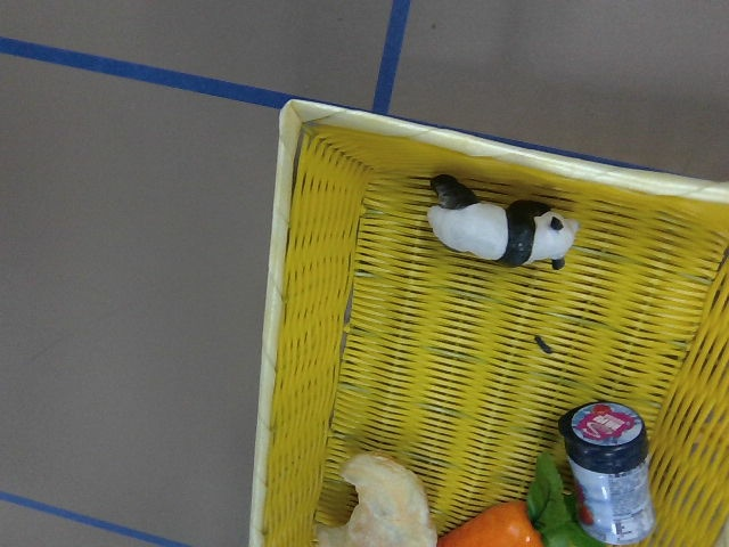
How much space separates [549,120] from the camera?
306 millimetres

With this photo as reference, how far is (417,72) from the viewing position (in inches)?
12.15

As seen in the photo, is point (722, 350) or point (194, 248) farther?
point (194, 248)

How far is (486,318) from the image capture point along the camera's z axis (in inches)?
13.61

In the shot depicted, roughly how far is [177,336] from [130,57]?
7.65 inches

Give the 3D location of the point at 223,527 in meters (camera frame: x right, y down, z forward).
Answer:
(-0.120, 0.218, 0.447)

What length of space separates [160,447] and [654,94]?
43.2 centimetres

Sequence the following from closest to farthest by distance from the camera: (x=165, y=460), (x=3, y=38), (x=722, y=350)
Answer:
(x=722, y=350), (x=3, y=38), (x=165, y=460)

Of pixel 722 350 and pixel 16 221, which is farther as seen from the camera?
pixel 16 221

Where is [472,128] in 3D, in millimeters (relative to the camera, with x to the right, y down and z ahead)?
(64, -86, 314)

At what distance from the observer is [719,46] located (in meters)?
0.281

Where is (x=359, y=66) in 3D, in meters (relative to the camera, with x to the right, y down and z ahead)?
(-0.003, -0.122, 0.313)

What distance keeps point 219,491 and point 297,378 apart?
0.558 feet

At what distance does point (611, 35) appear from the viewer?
28.7 centimetres

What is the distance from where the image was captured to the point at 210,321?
385 mm

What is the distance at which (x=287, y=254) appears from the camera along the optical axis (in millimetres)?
293

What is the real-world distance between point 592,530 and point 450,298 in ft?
0.577

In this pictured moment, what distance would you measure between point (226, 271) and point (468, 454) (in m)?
0.217

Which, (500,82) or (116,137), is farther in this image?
(116,137)

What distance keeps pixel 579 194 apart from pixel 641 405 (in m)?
0.152

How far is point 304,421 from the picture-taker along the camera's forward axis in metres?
0.359

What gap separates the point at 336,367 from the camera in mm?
369

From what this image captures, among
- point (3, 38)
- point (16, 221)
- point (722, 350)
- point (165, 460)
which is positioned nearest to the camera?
point (722, 350)
